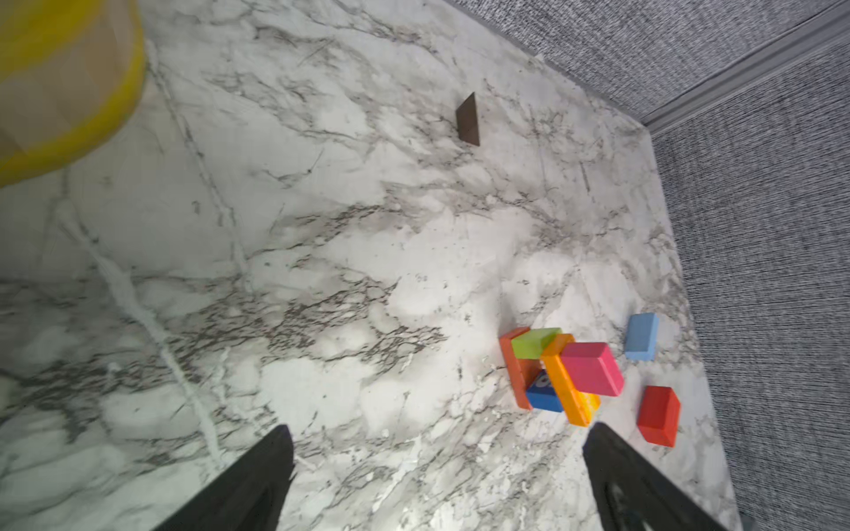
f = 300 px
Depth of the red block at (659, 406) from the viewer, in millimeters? About 365mm.
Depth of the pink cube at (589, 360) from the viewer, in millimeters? About 196mm.
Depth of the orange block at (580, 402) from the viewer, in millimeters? About 217mm.
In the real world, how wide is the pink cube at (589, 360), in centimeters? 3.2cm, roughly.
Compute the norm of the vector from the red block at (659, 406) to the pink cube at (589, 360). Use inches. Roughly 10.3in in a straight line.
